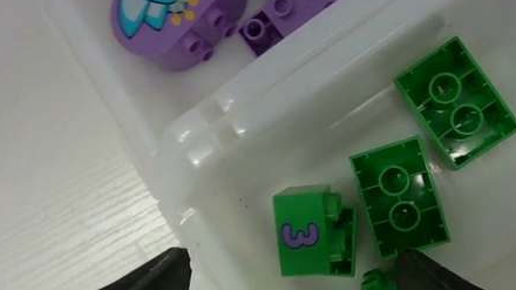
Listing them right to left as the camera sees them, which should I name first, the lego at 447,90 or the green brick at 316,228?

The lego.

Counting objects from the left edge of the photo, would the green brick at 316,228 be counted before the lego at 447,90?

Yes.

